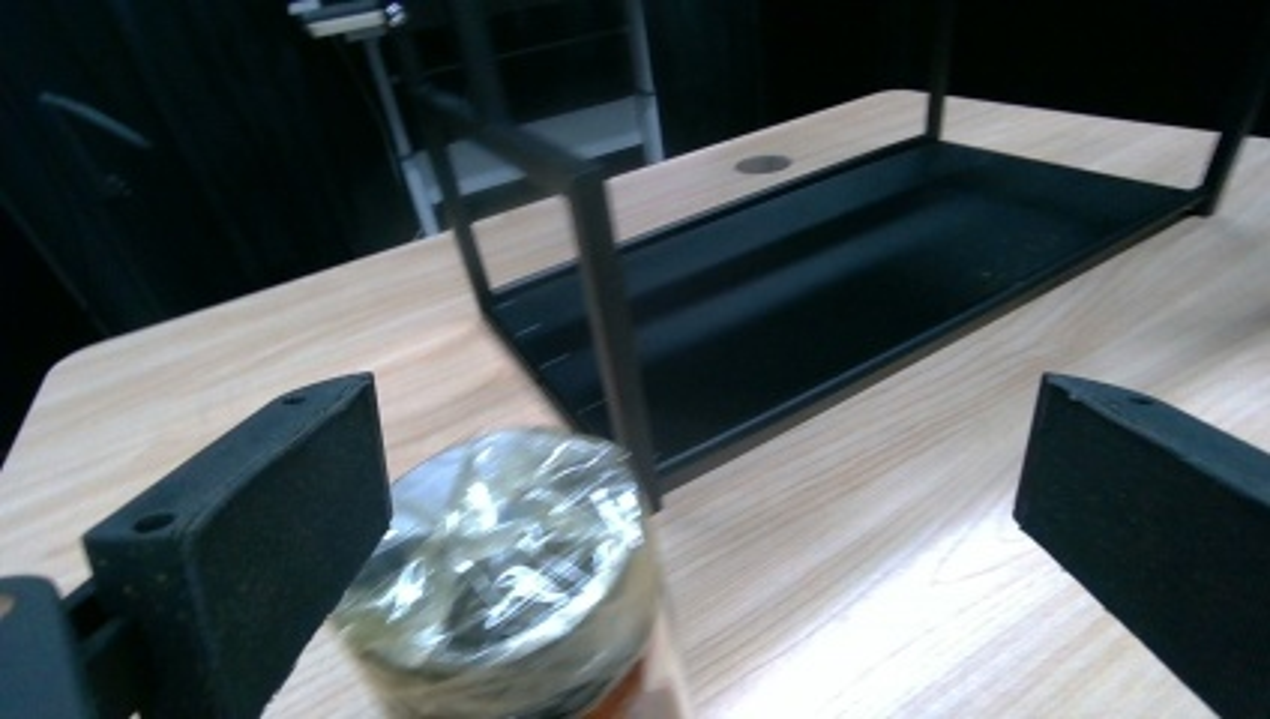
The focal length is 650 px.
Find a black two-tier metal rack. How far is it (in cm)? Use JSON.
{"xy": [690, 337], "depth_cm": 29.1}
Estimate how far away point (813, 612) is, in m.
0.17
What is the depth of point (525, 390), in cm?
28.9
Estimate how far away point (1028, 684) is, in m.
0.15
